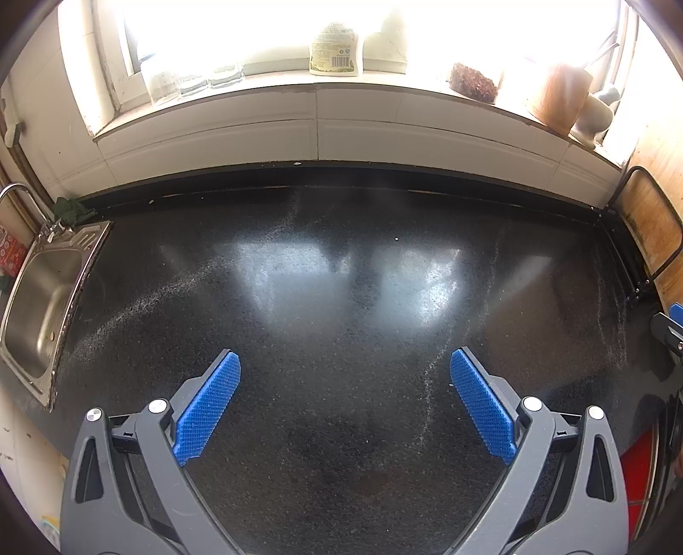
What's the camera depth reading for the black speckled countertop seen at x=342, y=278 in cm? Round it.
32

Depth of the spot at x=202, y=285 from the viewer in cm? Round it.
31

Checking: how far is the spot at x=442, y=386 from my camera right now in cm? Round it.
25

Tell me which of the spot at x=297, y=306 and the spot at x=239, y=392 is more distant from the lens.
spot at x=297, y=306

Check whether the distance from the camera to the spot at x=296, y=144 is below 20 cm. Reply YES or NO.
NO

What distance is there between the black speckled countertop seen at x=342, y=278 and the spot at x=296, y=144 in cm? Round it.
22

